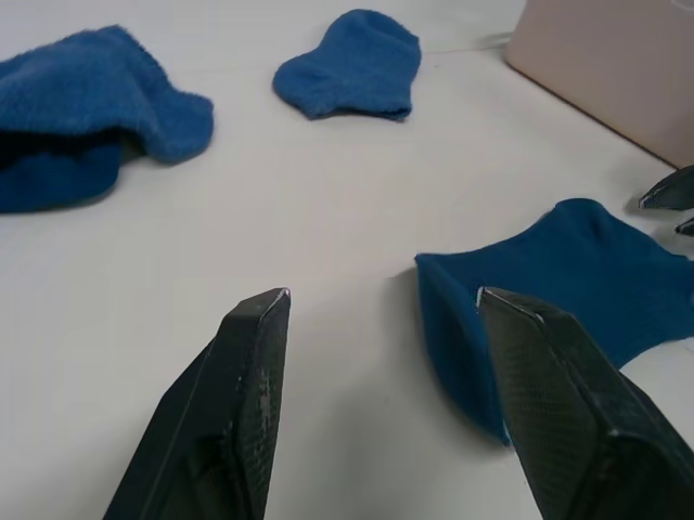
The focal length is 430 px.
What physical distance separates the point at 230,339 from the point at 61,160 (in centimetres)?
13.8

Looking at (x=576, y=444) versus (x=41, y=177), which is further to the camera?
(x=41, y=177)

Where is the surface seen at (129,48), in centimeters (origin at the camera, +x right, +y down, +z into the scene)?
(-9.9, -9.6, 19.3)

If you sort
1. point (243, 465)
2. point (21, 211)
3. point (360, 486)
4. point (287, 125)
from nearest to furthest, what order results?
point (243, 465) < point (360, 486) < point (21, 211) < point (287, 125)

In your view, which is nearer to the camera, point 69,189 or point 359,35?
point 69,189

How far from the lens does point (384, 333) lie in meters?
0.16

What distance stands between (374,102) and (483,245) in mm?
116

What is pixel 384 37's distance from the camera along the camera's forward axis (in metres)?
0.33

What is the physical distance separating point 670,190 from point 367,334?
234 millimetres

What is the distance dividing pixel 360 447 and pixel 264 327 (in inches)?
2.65

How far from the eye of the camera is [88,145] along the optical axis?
0.17 meters

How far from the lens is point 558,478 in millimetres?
64

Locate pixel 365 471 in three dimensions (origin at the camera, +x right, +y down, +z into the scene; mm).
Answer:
(5, 58, 116)

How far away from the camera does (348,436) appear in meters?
0.12

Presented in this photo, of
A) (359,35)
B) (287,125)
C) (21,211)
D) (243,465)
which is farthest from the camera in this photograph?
(359,35)

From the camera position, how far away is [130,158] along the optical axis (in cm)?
18.8

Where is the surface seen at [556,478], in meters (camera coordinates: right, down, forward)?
(0.032, 0.034, 0.065)

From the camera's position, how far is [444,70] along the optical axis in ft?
1.16

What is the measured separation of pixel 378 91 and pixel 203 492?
0.26m

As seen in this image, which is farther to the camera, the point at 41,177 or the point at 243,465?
the point at 41,177

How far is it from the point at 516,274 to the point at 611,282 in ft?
0.23

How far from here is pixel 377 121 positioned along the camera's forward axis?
10.52 inches

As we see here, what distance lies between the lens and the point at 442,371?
15.3cm
